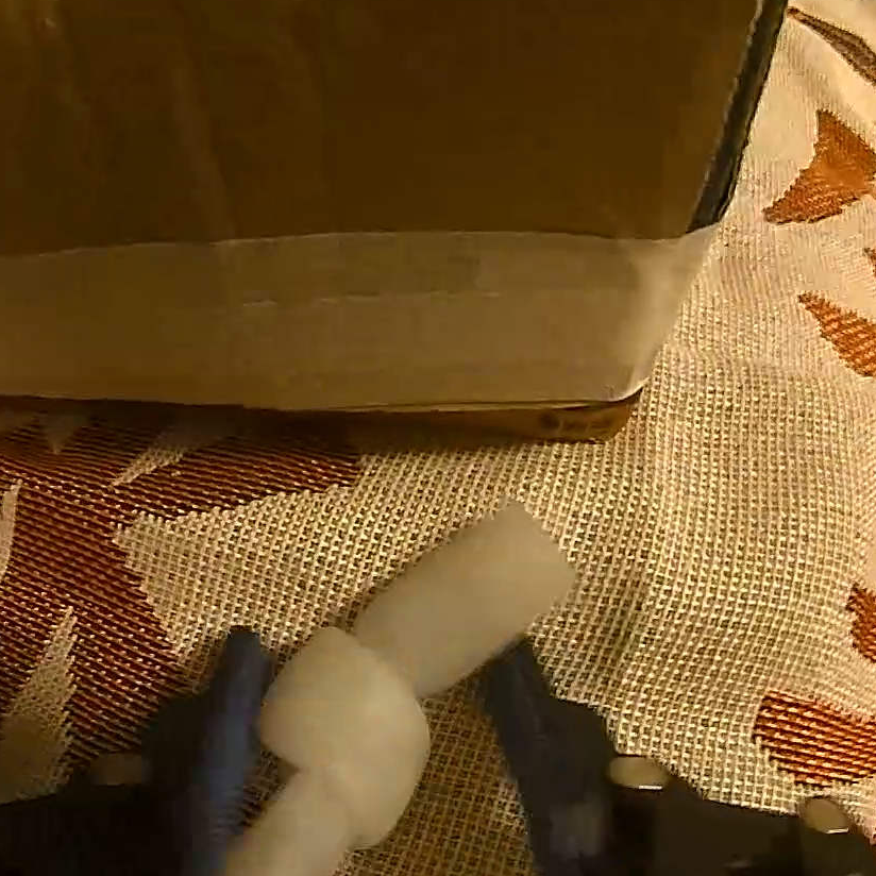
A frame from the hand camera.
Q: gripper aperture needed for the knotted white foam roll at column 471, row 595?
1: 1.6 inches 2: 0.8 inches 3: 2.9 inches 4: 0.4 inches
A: 2
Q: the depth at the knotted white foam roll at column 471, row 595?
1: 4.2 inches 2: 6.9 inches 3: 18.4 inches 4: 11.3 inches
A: 1
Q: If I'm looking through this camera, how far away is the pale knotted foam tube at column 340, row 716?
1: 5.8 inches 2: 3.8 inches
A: 2
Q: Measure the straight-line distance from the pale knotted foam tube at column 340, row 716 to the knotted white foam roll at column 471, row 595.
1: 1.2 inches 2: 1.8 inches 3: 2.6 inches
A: 1
